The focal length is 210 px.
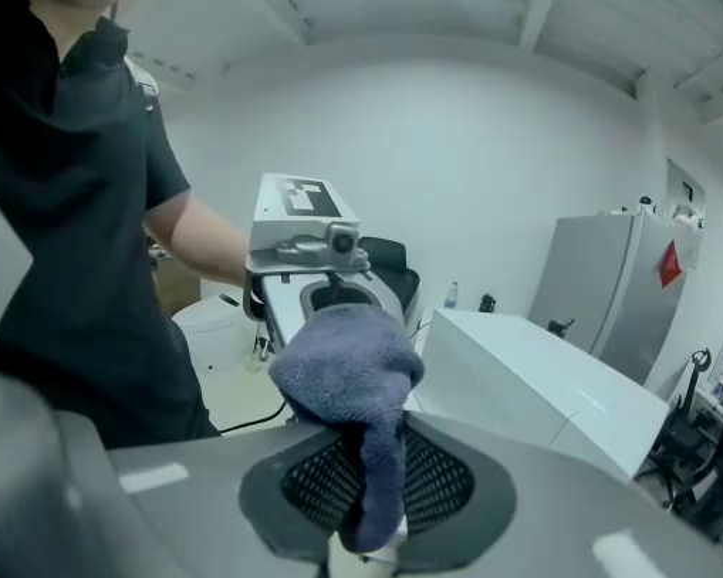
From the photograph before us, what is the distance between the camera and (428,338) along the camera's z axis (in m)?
0.490

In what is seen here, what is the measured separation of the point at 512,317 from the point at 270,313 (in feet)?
2.052

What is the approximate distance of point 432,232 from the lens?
4.069 feet

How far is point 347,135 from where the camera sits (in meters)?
1.319

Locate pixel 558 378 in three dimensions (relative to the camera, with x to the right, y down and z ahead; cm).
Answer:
(29.1, 13.1, 22.4)

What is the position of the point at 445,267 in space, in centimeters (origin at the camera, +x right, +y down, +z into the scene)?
(51.0, -13.6, 124.8)

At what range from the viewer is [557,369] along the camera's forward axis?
24.7cm

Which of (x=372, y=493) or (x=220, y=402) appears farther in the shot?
(x=220, y=402)

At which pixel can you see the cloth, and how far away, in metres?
(348, 364), 0.087 metres

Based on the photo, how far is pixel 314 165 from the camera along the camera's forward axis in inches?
56.73

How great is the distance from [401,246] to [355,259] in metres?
1.116

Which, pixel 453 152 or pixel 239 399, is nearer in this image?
pixel 453 152

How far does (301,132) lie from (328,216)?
5.675 feet

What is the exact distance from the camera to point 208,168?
1.762 m

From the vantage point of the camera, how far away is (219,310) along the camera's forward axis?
156.1 centimetres

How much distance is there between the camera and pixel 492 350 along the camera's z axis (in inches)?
11.73

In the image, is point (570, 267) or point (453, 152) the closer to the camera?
point (570, 267)

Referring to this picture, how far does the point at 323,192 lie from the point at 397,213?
1.196 metres
